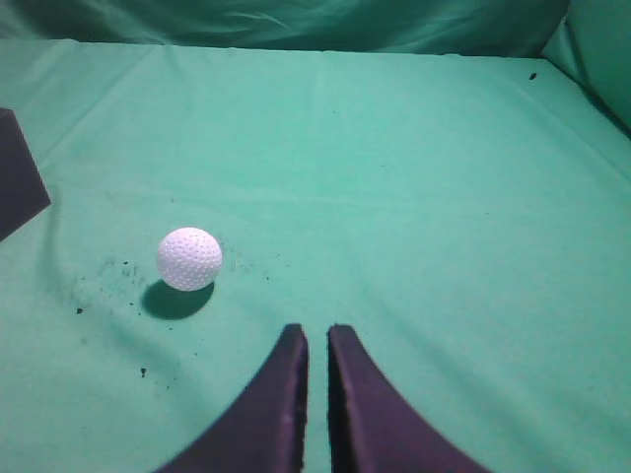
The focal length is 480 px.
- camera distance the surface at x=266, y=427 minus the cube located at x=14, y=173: -10.5 in
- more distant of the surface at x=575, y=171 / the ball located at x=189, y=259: The surface at x=575, y=171
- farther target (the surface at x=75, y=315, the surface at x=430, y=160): The surface at x=430, y=160
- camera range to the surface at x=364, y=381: 3.4 in
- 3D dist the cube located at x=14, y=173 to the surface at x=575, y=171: 17.3 in
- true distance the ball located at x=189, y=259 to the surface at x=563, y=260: 9.6 in
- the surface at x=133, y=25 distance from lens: 27.0 in
